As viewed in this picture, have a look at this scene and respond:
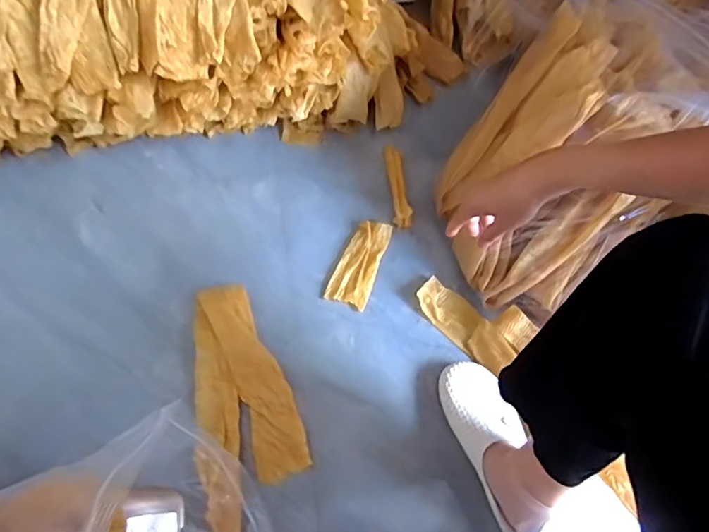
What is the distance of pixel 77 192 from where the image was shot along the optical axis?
0.867 metres

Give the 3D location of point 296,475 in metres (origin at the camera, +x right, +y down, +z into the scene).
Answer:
(-0.079, 0.285, 0.671)

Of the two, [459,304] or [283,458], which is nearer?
[283,458]

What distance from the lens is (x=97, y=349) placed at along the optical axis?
29.54 inches

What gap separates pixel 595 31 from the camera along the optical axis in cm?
64.3

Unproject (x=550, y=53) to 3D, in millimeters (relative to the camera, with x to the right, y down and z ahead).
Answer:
(259, -281, 648)

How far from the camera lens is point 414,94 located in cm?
99.1

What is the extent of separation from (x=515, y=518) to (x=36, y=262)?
814 mm

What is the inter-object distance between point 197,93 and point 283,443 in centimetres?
54.7

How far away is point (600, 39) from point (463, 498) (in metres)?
0.621

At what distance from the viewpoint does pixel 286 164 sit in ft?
2.960

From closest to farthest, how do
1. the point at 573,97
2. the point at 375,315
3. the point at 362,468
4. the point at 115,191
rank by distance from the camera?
the point at 573,97
the point at 362,468
the point at 375,315
the point at 115,191

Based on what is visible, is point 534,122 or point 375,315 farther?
point 375,315

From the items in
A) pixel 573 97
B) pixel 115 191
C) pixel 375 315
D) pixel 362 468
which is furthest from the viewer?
pixel 115 191

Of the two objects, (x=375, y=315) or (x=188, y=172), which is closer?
(x=375, y=315)

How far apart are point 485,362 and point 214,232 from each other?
0.499 metres

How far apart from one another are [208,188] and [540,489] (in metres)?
0.705

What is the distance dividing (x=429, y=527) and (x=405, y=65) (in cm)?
80.4

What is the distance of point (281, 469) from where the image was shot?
67.3 centimetres

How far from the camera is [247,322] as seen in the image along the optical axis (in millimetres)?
741

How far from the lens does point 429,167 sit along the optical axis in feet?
3.018

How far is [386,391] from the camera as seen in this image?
0.720m

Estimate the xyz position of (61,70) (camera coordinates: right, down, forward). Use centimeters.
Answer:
(-41.8, -27.7, 70.6)
